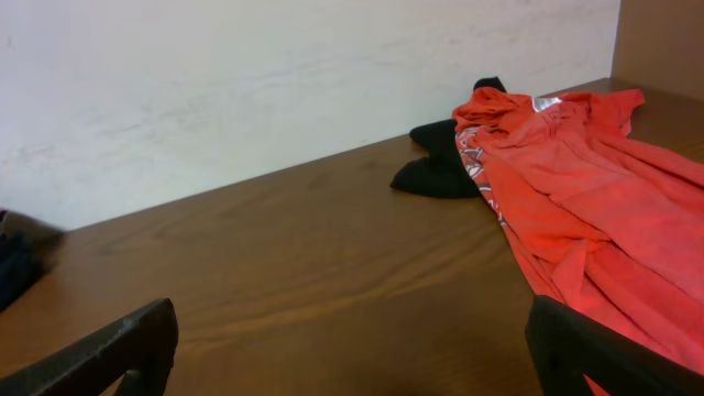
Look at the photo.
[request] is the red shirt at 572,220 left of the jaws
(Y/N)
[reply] N
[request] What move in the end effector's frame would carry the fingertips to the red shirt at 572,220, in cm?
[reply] right: 20.1; down: 8.2; forward: 21.2
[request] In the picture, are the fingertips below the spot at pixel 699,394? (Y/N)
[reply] N
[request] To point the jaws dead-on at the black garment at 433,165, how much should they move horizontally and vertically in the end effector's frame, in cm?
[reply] right: 11.1; down: 8.9
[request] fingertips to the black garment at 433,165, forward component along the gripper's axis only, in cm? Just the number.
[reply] 38.0
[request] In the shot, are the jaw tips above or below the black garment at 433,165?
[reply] below
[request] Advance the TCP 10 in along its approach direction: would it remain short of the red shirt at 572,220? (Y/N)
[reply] N
